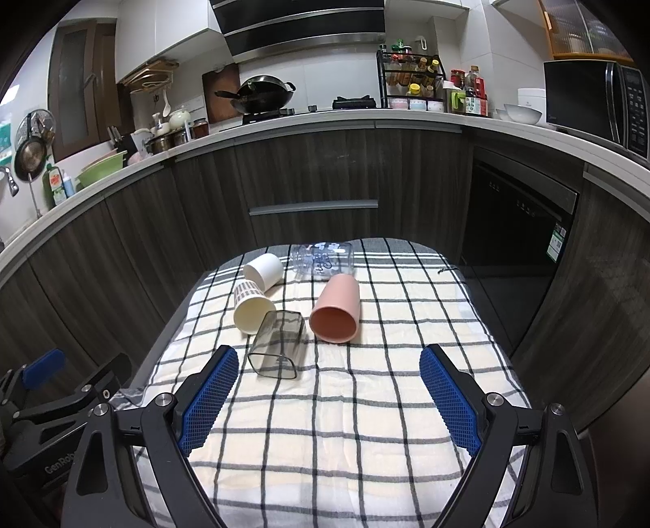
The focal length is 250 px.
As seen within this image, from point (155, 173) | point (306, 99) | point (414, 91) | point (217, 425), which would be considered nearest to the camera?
point (217, 425)

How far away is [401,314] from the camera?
16.81 inches

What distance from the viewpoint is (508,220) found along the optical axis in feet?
2.07

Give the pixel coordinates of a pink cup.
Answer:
(337, 313)

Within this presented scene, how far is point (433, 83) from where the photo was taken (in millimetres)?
969

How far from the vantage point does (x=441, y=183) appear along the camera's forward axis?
0.94 metres

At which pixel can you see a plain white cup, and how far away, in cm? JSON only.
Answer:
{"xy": [265, 271], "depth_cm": 48.4}

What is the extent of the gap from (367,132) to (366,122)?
0.04 m

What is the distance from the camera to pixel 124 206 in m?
0.74

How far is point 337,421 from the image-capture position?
11.09 inches

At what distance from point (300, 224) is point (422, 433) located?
103.1cm

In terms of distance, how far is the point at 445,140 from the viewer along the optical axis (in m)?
0.83

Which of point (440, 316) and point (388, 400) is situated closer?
point (388, 400)

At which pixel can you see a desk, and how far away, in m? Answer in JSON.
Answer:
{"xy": [406, 405], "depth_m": 0.288}

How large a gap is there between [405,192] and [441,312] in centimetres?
73.6

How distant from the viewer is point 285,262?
603mm

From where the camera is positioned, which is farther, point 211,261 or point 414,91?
point 211,261

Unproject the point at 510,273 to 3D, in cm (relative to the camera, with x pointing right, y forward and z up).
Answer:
(58.4, 64.9, 1.7)

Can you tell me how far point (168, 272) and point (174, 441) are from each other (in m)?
1.25

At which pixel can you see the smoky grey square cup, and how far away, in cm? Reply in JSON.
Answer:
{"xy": [278, 345], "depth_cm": 32.7}

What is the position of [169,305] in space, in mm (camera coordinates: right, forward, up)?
(-792, 1060, -131)
